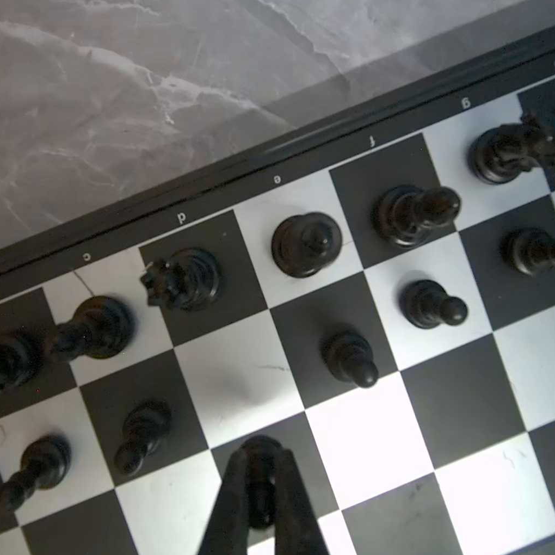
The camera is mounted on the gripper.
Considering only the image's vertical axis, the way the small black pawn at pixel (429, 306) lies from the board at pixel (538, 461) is up.
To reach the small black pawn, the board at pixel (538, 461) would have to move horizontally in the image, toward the left.
